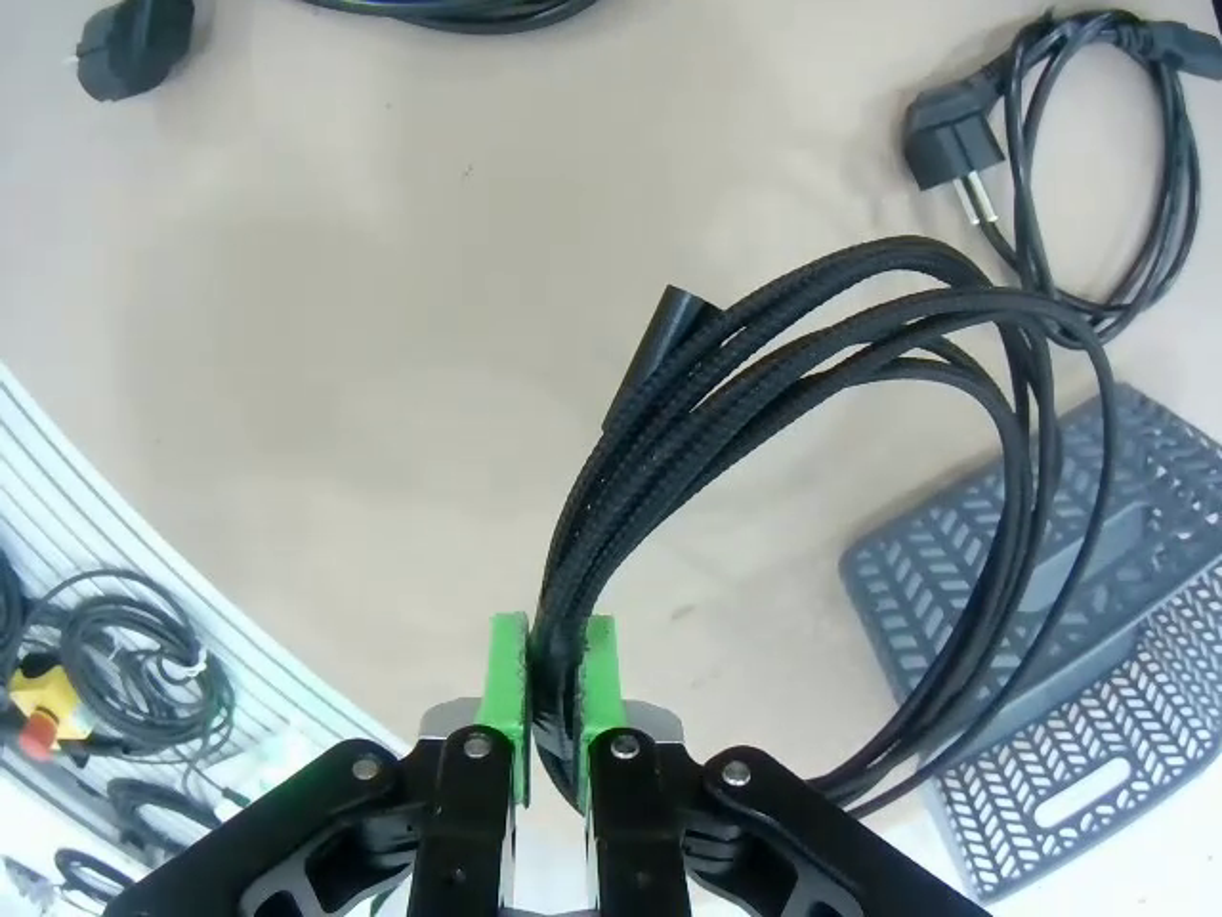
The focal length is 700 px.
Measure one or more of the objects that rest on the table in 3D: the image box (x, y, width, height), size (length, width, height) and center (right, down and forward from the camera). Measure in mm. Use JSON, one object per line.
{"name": "black power plug", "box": [901, 61, 103, 163], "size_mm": [59, 41, 33], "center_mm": [125, -120, 217]}

